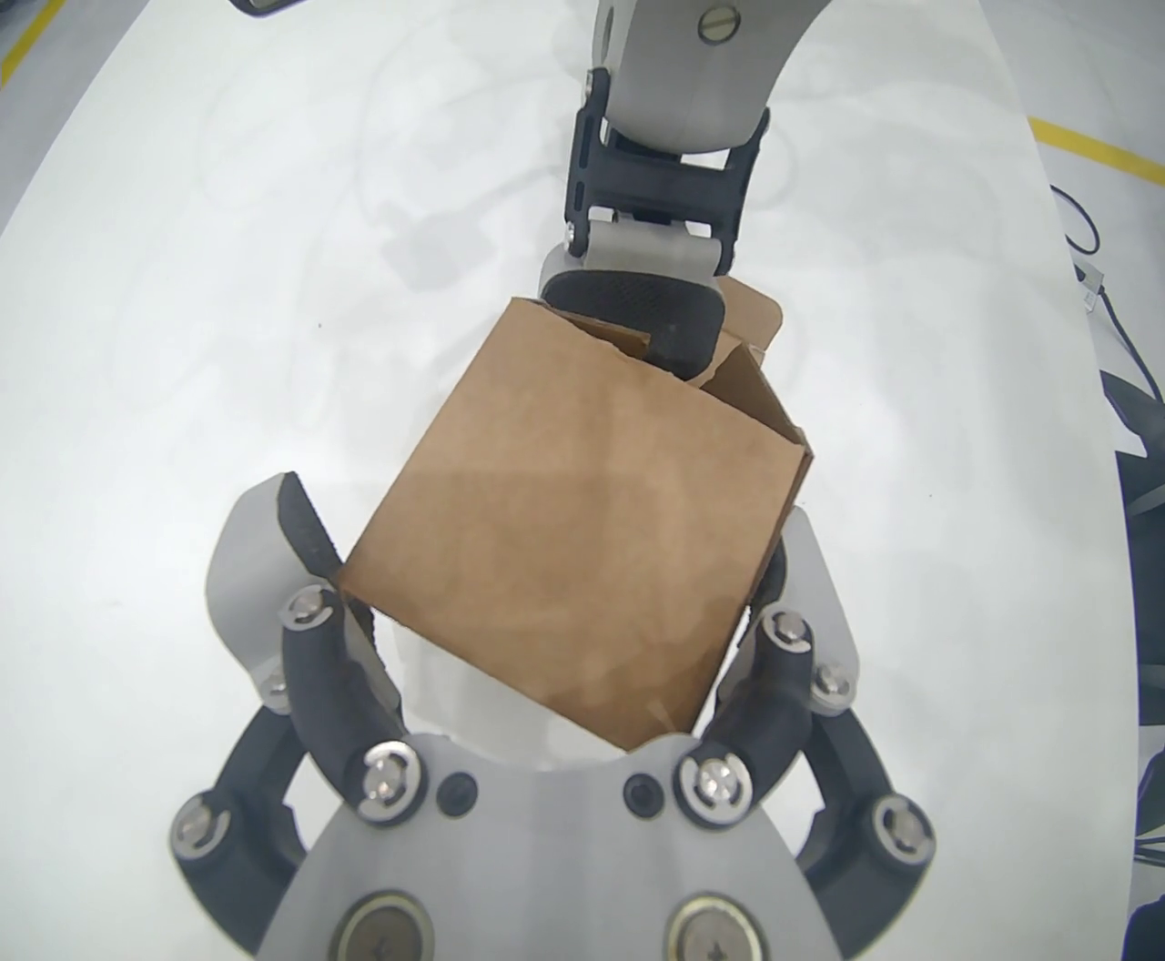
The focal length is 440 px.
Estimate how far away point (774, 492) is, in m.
0.098
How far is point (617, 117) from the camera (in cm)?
10.3
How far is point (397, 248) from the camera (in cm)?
20.0
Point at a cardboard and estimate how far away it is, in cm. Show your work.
Location: (580, 529)
Opposite edges: (455, 389), (765, 563)
Size in pixels = √((765 − 455)² + (563 − 389)²) = 355 px
Real size ≈ 8.0 cm
Depth = focal length × real size / size in pixels = 440 × 8.0 / 355 = 9.9 cm
